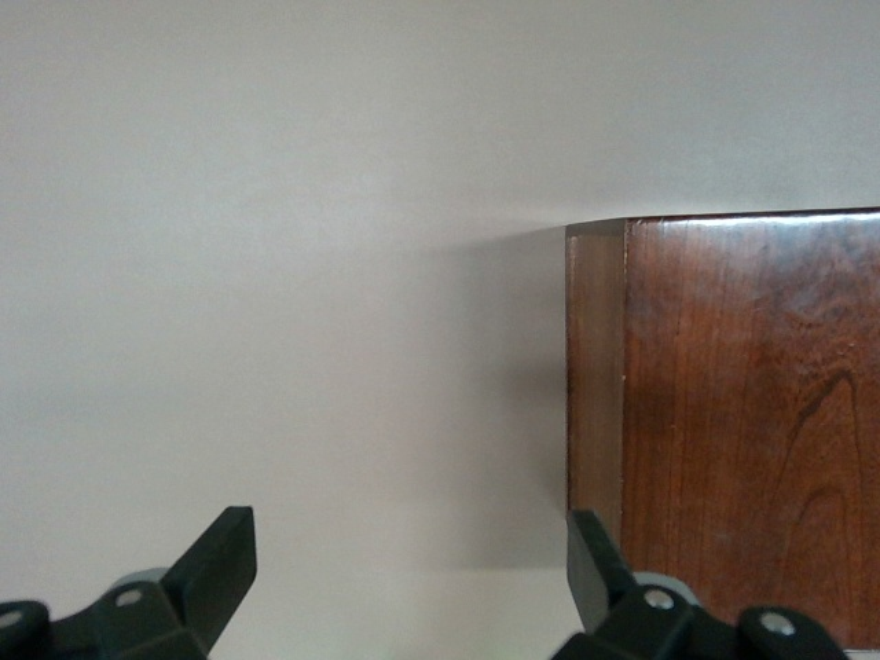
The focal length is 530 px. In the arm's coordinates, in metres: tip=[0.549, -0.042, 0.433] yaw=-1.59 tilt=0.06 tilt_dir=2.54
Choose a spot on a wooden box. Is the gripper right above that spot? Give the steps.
Wooden box: pixel (725, 330)
Spot straight below the gripper: (448, 336)
Offset right in the image ≈ 0.205 m
Offset up in the image ≈ 0.031 m
Image right, in the arm's axes = (cos(yaw), sin(yaw)) = (cos(-1.59), sin(-1.59)) = (-0.019, -1.000)
Image up, in the arm's axes = (-sin(yaw), cos(yaw)) = (1.000, -0.019)
Move = offset right × image right + offset up × image up = 0.205 × (-0.019, -1.000) + 0.031 × (1.000, -0.019) = (0.027, -0.206) m
Target = tip + move = (0.549, -0.042) + (0.027, -0.206) = (0.576, -0.248) m
Distance to move = √(0.027² + (-0.206)²) = 0.208 m
Lined up (within 0.02 m)? 0.208 ≥ 0.02, so no
